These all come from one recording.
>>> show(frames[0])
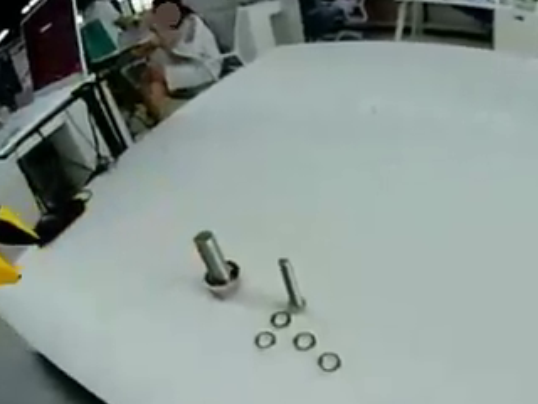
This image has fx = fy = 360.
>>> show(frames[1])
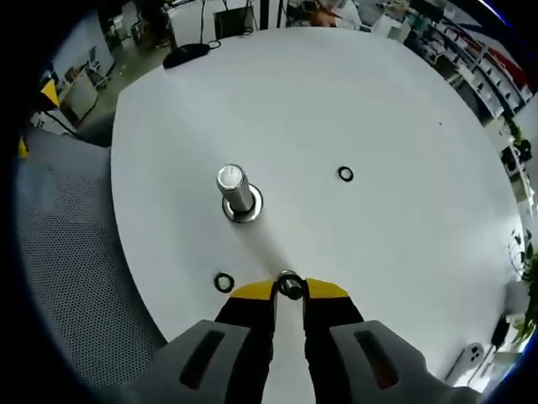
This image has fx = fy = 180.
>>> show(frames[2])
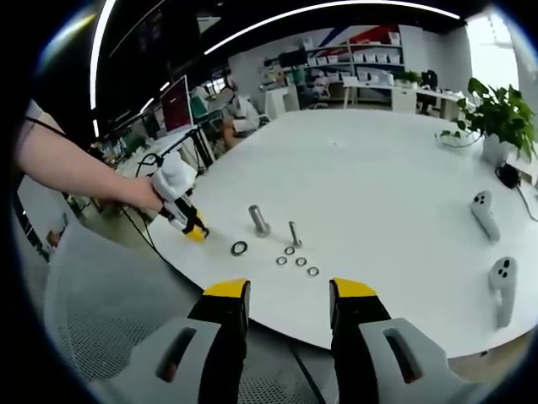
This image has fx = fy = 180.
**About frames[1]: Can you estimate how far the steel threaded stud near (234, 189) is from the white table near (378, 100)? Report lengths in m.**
around 0.299 m

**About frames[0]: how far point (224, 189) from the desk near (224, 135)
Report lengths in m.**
around 0.186 m

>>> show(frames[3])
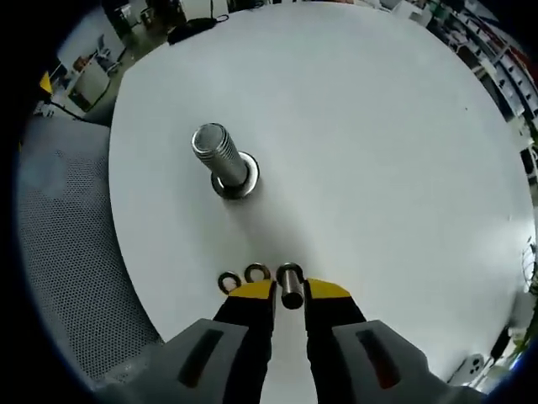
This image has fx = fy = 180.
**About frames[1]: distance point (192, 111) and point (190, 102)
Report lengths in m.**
around 0.024 m

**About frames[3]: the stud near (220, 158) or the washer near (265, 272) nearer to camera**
the stud

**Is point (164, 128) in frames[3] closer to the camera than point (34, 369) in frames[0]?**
yes

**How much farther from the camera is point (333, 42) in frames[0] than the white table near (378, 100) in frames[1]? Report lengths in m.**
0.880 m

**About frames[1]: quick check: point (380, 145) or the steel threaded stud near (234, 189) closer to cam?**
the steel threaded stud near (234, 189)

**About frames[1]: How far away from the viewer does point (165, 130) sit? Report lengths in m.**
around 0.195 m

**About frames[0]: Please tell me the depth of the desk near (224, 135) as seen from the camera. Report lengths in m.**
around 0.649 m

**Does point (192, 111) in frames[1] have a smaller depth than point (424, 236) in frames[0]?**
yes

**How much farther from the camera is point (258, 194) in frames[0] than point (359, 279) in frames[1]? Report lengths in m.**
0.312 m

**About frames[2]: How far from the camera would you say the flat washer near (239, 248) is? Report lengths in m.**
around 0.350 m

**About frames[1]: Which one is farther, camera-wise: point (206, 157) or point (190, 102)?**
point (190, 102)

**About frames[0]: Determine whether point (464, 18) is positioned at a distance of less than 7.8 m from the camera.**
yes

